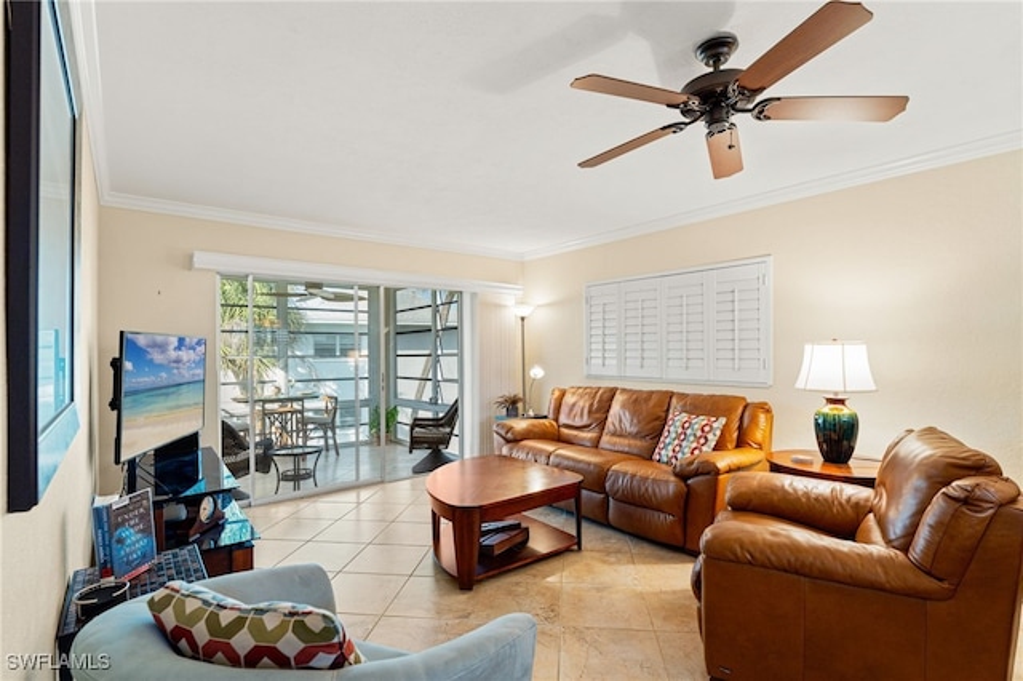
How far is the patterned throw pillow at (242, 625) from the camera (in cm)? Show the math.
Endpoints: (149, 612), (360, 653)
Actual size ≈ 39.0 cm
Size in the image = √((360 - 149)² + (653 - 612)²) = 215 px
Focal length ≈ 500 px
Depth = focal length · actual size / size in the image = 500 · 39.0 / 215 = 90.7 cm
